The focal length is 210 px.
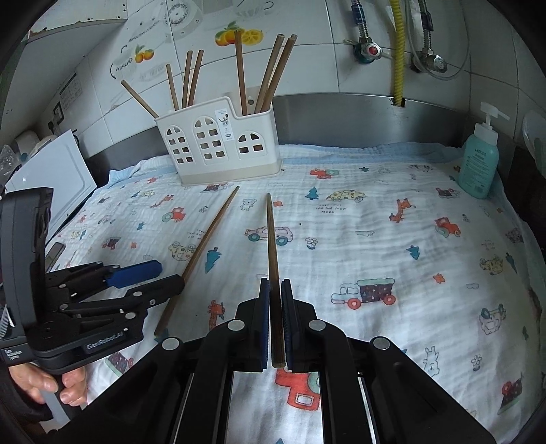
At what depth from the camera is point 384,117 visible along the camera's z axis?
1.072ft

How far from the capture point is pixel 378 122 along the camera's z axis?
336 mm

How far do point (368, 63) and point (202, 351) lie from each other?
46.8 cm

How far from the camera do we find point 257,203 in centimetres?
28.4

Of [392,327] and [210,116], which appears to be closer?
[392,327]

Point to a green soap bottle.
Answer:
[478,164]

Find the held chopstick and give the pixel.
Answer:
[272, 246]

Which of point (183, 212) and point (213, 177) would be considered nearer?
point (183, 212)

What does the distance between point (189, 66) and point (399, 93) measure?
375 mm

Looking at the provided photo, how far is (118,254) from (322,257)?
28.7cm

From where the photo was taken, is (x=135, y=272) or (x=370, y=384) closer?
(x=370, y=384)

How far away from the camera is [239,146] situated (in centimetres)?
29.9

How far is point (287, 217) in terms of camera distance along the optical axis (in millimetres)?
250

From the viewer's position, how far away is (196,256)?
0.718 ft

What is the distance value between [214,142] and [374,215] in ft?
0.823

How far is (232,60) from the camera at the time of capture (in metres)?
0.318

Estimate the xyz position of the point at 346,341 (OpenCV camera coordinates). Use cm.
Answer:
(2.7, 3.9, 6.5)

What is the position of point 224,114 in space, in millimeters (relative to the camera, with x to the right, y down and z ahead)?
(-68, -167, 261)

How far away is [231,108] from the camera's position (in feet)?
0.832
